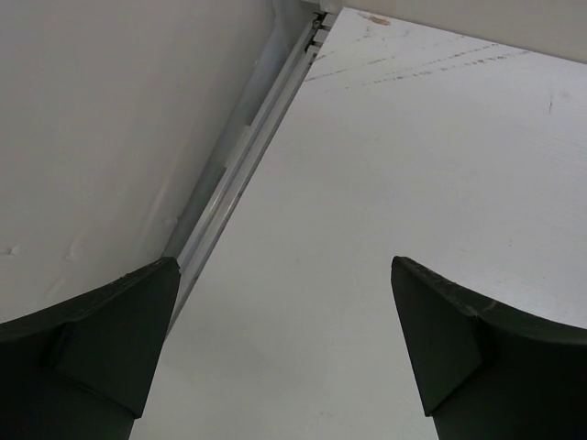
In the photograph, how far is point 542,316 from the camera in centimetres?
35.7

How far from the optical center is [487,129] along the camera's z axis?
0.42 meters

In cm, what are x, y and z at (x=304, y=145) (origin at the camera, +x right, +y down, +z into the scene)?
(1.0, -10.2, 45.6)

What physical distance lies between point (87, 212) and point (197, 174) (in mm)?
178

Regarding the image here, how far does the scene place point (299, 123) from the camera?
1.527 feet

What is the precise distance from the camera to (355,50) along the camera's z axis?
478 mm

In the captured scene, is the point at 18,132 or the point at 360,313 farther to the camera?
the point at 360,313

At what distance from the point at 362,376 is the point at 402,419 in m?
0.06

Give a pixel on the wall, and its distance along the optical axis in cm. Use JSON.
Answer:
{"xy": [110, 119], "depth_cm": 34.2}

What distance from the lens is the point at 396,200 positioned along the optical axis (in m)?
0.41

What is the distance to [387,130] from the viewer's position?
17.31 inches

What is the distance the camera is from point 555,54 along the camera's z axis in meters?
0.42

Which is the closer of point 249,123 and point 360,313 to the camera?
point 360,313

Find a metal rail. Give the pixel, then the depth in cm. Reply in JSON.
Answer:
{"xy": [248, 156], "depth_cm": 47.1}

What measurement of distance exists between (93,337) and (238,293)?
33.8cm

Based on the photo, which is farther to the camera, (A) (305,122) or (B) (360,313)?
(A) (305,122)

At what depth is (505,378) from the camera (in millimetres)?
69

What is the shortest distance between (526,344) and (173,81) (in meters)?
0.42

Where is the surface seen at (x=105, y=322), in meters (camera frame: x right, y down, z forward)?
(-0.051, 0.026, 0.095)
